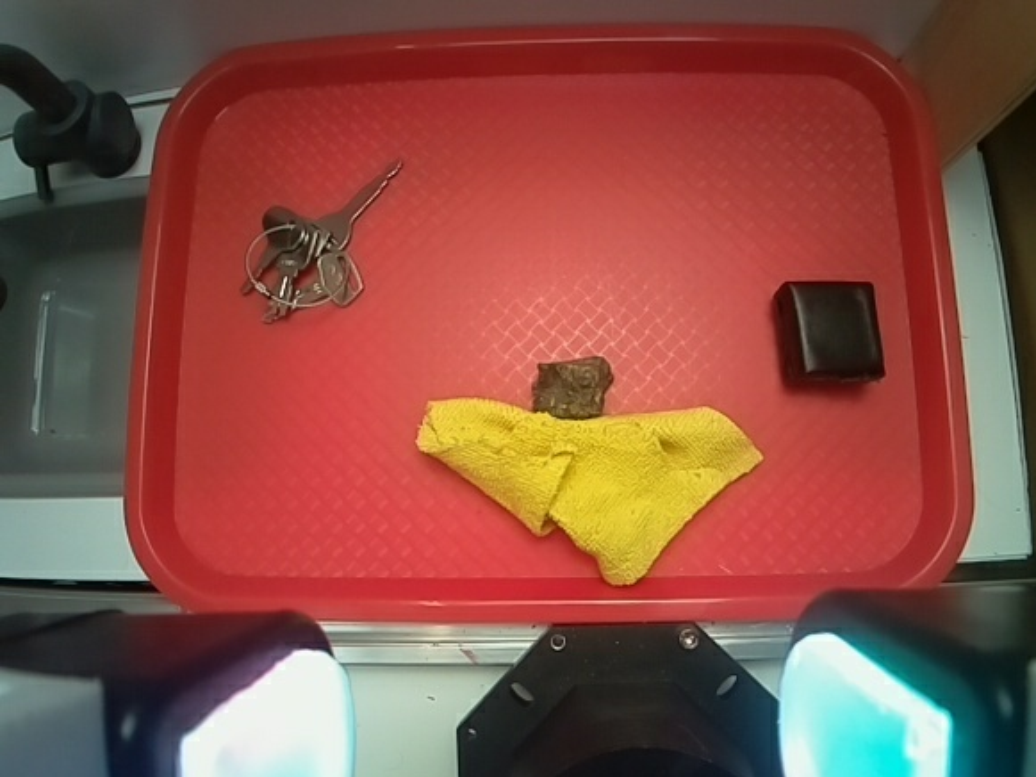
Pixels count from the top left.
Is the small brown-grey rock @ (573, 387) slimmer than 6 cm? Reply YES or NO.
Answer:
YES.
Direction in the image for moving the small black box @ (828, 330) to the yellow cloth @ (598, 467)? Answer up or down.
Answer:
down
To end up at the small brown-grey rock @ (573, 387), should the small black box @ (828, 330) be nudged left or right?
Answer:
left
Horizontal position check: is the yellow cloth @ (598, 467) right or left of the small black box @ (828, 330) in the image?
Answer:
left
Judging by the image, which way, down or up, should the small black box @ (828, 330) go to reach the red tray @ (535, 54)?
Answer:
up
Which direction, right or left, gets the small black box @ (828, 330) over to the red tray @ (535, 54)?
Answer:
left
